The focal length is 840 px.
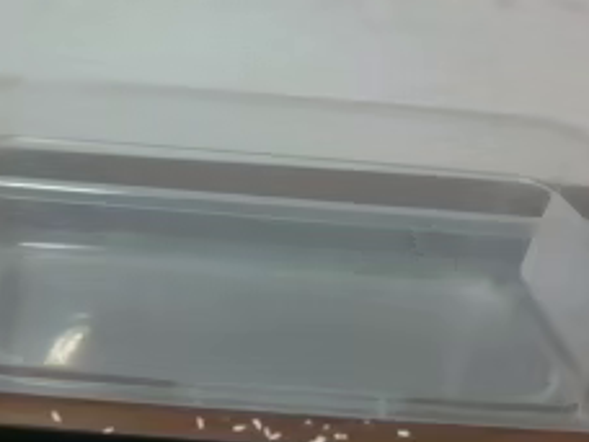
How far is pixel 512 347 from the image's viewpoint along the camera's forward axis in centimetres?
46.5

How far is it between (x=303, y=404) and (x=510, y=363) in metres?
0.121

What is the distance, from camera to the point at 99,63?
22.82 inches

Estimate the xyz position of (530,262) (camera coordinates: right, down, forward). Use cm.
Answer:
(12.1, 2.3, 48.5)

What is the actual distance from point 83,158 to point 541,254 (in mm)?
247

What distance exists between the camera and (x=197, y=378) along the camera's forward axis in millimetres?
389

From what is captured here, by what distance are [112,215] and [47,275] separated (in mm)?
121

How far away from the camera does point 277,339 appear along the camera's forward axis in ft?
1.419

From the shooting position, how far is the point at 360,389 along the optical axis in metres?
0.408

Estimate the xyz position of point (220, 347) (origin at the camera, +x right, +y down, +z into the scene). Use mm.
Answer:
(-37, 63, 416)

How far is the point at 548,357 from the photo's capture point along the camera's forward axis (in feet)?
1.490

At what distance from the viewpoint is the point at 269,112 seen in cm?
52.6

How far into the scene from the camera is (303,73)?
24.13 inches

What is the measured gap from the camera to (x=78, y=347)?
1.281 ft

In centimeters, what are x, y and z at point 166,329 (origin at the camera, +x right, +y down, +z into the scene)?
(-6.5, 5.4, 41.7)
